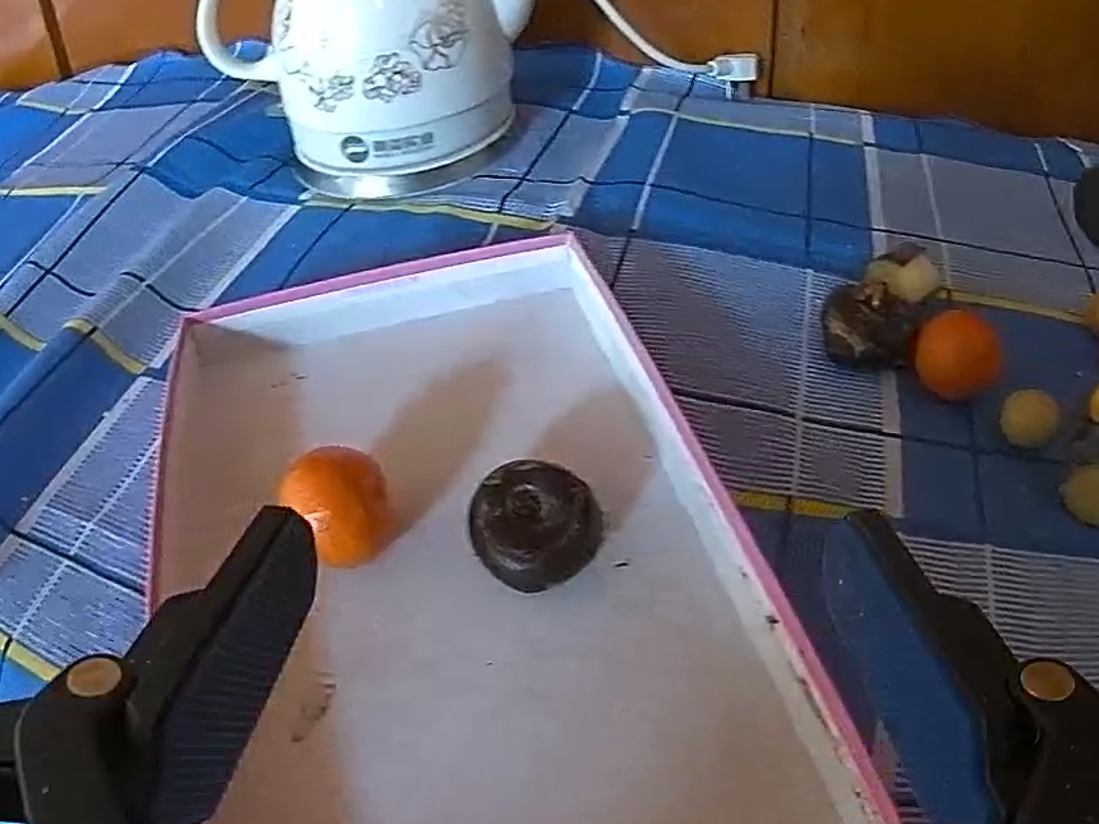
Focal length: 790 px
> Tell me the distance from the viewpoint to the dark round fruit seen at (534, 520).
The camera is 245 millimetres from the dark round fruit seen at (534, 520).
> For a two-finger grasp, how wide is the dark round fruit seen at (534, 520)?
About 42 millimetres, judging by the image.
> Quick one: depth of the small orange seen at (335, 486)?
Roughly 241 millimetres.
